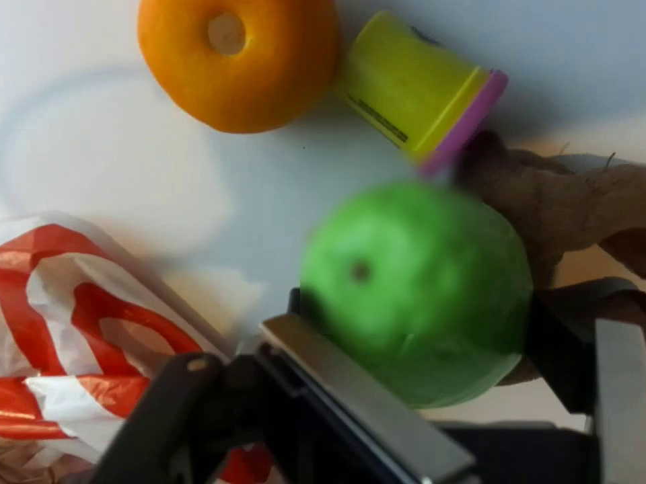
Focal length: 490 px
> So is the yellow tub at (x=401, y=87) further from the camera than 12 centimeters, would you say?
Yes.
> quick q: the spot at pixel (x=64, y=134) farther from cam than the brown plush toy at (x=603, y=201)?
Yes.
> The green apple at (x=415, y=281) — depth?
Approx. 12.6 centimeters.
> Which is more close to camera, the spot at pixel (x=334, y=359) or the spot at pixel (x=635, y=428)?
The spot at pixel (x=635, y=428).
> i need the depth for the spot at pixel (x=480, y=279)
Approx. 12.9 centimeters.
> Distance of the spot at pixel (x=171, y=262) from the lens?
Approx. 25.6 centimeters.
